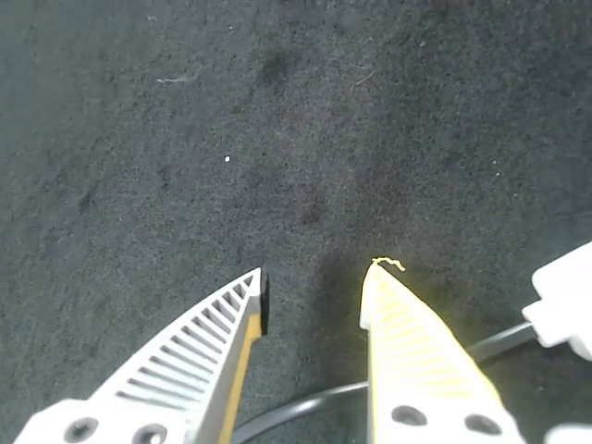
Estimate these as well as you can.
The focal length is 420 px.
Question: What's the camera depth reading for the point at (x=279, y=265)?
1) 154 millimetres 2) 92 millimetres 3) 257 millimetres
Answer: 1) 154 millimetres

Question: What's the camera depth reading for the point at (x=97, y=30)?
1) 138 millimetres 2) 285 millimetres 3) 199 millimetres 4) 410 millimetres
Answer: 3) 199 millimetres

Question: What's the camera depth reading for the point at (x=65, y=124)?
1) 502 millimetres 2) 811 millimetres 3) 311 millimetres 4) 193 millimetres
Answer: 4) 193 millimetres

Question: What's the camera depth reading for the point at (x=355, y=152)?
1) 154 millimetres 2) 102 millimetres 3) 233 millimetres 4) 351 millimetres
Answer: 1) 154 millimetres

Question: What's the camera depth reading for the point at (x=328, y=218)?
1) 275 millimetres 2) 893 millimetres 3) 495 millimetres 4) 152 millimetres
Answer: 4) 152 millimetres

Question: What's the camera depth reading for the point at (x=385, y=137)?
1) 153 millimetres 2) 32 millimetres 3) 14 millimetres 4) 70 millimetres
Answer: 1) 153 millimetres

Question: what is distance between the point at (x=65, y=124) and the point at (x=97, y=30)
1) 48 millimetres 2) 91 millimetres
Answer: 1) 48 millimetres

